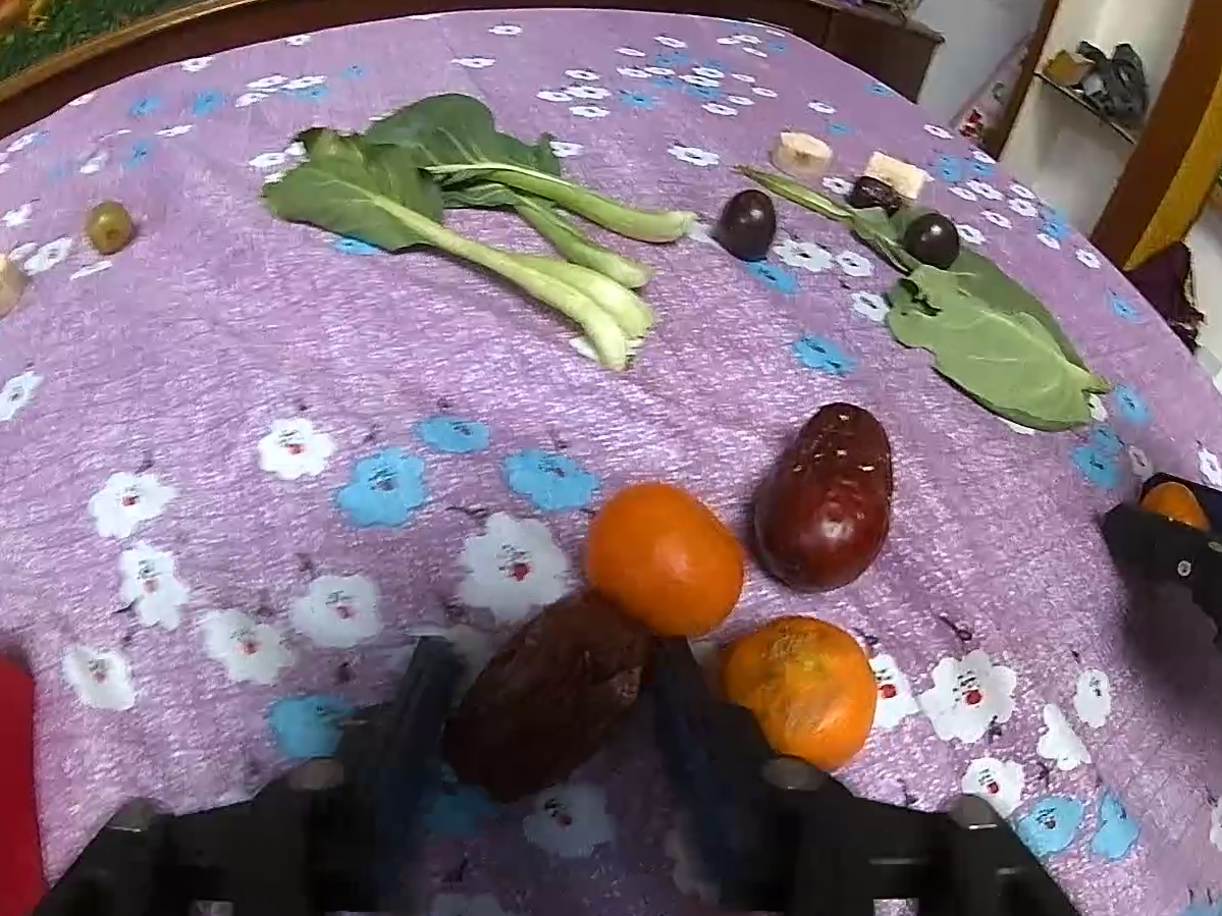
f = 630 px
Query: Suppose the white peeled fruit @ (796, 155) and the wrinkled brown date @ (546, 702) trade spots. Would the white peeled fruit @ (796, 155) then be the one farther right in the image?
Result: no
Query: If a robot cleared objects in order of distance from the camera, nearest first, would the white peeled fruit @ (796, 155) be cleared before the wrinkled brown date?
Result: no
Query: To get the white peeled fruit @ (796, 155) sharp after focusing on the wrinkled brown date, would the focus have to move closer in?
Result: no
Query: If the picture were rotated 90 degrees to the left, would the wrinkled brown date sit above or below the white peeled fruit @ (796, 155)?
Result: below
